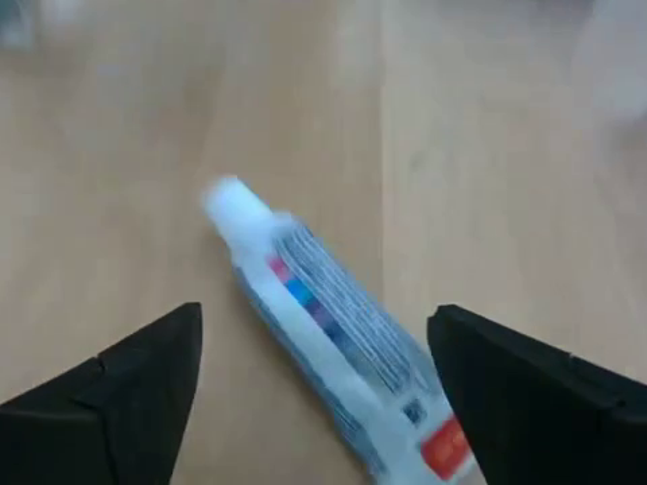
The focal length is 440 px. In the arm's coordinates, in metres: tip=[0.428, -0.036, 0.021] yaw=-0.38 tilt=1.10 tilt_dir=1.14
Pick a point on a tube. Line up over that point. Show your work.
Tube: at (330, 325)
Spot straight below the gripper: (310, 330)
Error right in the picture ≈ 0.006 m
Error up in the picture ≈ 0.002 m
Picture right, in the arm's axes = (cos(yaw), sin(yaw)) = (cos(-0.38), sin(-0.38)) = (0.929, -0.371)
Picture up, in the arm's axes = (-sin(yaw), cos(yaw)) = (0.371, 0.929)
Move = error right × picture right + error up × picture up = 0.006 × (0.929, -0.371) + 0.002 × (0.371, 0.929) = (0.006, 0.000) m
Goal = tip + move = (0.428, -0.036) + (0.006, 0.000) = (0.434, -0.036) m
Distance to move = √(0.006² + 0.000²) = 0.006 m
Lined up already (within 0.02 m)? 0.006 < 0.02, so yes
